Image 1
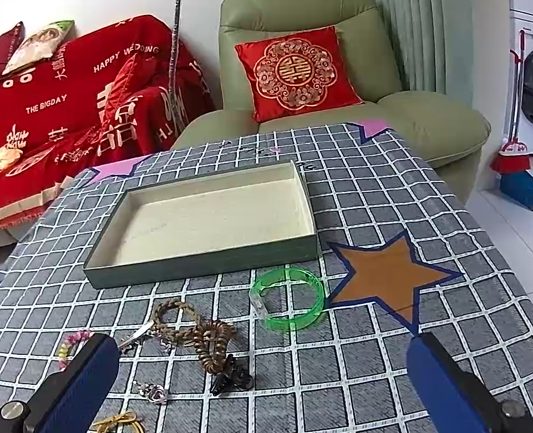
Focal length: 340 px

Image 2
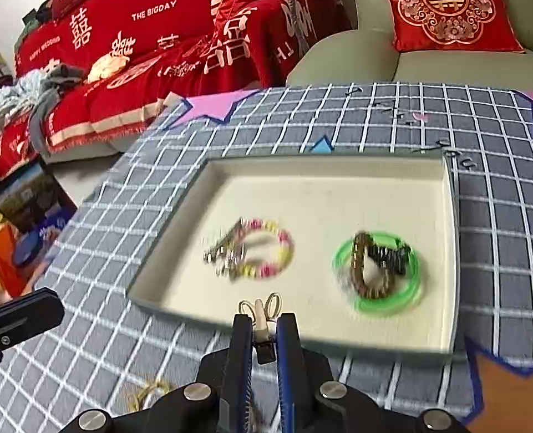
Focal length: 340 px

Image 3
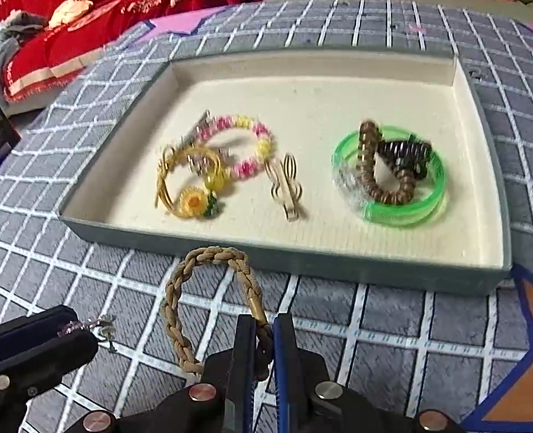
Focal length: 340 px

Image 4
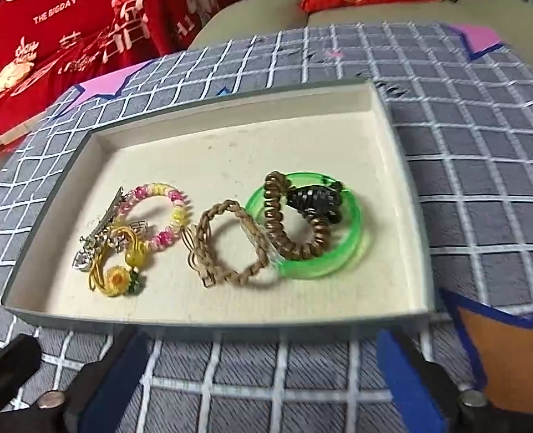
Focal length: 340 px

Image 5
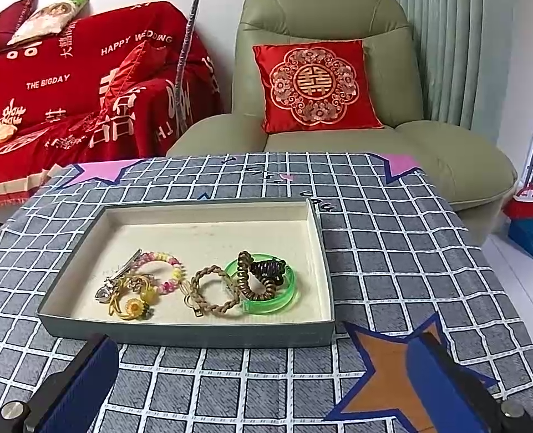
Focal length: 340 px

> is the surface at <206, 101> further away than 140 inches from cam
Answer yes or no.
No.
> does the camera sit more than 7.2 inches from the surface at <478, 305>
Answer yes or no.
Yes.
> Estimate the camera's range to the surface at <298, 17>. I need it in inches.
47.9
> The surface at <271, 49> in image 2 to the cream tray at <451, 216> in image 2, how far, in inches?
31.8
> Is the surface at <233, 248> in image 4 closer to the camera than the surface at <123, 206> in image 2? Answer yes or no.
Yes.
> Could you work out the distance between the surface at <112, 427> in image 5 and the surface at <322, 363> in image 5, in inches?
7.4
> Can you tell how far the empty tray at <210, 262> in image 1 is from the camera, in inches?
14.9
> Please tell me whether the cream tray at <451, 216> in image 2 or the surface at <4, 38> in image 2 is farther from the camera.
surface at <4, 38> in image 2
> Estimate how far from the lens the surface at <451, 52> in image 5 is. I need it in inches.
42.1
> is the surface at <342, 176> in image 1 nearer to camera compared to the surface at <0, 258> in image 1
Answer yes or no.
Yes.
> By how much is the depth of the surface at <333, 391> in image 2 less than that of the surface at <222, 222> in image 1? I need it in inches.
15.7
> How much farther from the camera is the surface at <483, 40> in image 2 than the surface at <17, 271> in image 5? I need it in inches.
13.9
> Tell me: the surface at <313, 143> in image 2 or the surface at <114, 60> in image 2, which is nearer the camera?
surface at <313, 143> in image 2
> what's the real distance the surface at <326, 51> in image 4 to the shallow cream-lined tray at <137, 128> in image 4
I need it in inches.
9.7
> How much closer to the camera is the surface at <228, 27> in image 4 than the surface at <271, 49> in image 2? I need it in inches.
8.5
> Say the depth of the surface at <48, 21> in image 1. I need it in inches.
62.7
